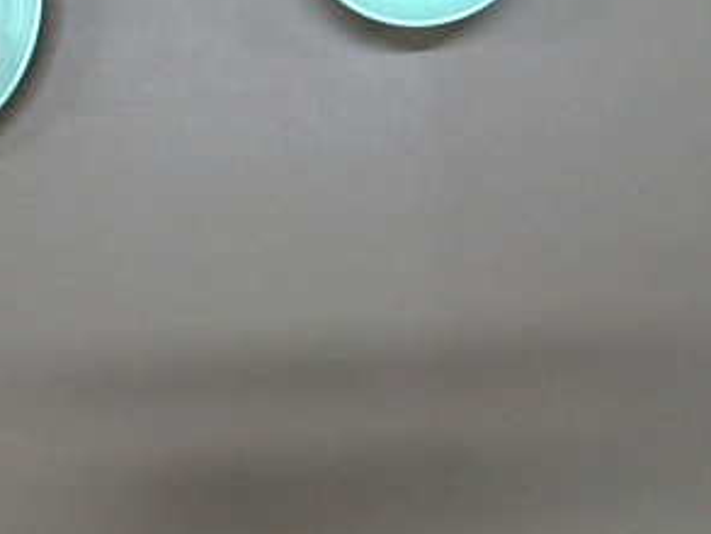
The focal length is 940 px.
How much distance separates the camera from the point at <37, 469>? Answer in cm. Relative to the camera, the point at <37, 469> sits at a depth of 57.8 centimeters.
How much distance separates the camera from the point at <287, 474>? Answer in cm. Relative to the camera, the point at <287, 474> sits at a depth of 58.6 centimeters.
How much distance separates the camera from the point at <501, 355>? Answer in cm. Relative to the camera, the point at <501, 355> sits at a depth of 58.4 centimeters.
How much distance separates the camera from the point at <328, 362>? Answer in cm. Relative to the camera, the point at <328, 362> sits at a depth of 57.9 centimeters.
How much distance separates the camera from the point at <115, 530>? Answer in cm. Relative to the camera, the point at <115, 530> sits at a depth of 58.5 centimeters.
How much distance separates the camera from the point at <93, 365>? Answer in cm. Relative to the camera, the point at <93, 365> sits at a depth of 57.2 centimeters.
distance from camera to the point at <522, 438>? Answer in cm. The scene depth at the point at <522, 438> is 59.1 centimeters.
